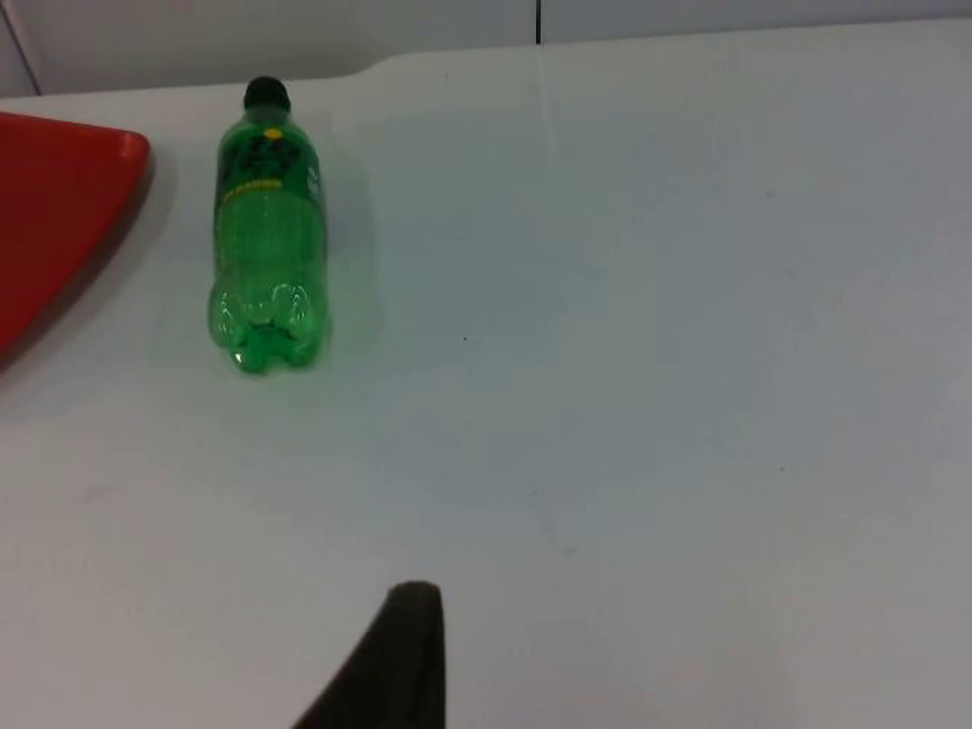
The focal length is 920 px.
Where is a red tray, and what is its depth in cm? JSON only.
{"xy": [69, 175], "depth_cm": 63.4}
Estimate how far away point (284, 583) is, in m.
0.43
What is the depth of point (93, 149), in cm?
63.7
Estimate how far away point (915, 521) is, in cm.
43.9
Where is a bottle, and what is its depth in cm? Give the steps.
Position in the image: (268, 304)
Edge pixels: (214, 227), (323, 223)
Size in the image = sqrt((323 - 214)**2 + (227 - 223)**2) = 109 px
Actual size ~ 6.1 cm
Depth = focal length * actual size / size in the image = 920 * 6.1 / 109 = 51.5 cm
